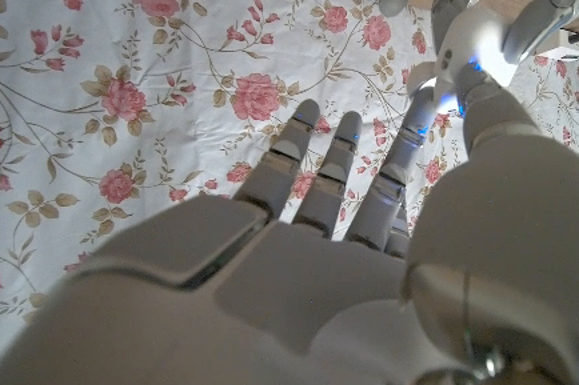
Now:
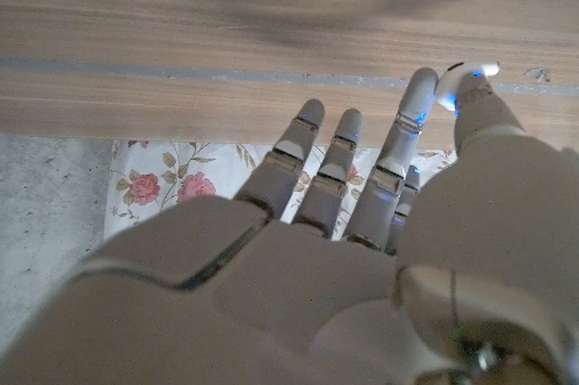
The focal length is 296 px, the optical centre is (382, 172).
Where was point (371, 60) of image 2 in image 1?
out of view
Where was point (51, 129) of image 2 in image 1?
out of view
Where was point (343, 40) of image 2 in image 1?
out of view
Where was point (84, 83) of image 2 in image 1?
out of view
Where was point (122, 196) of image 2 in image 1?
out of view
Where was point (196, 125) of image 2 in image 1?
out of view
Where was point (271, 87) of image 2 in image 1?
out of view
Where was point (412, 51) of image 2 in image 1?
out of view
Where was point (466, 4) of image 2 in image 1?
out of view
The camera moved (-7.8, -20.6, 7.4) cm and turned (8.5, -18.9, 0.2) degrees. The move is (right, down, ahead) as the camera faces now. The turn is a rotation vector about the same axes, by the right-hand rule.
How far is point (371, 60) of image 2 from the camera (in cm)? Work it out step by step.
In image 1: out of view, so can't triangulate
Depth ≈ 22.1 cm
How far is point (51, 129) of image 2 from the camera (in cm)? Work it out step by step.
In image 1: out of view, so can't triangulate
Depth ≈ 40.5 cm
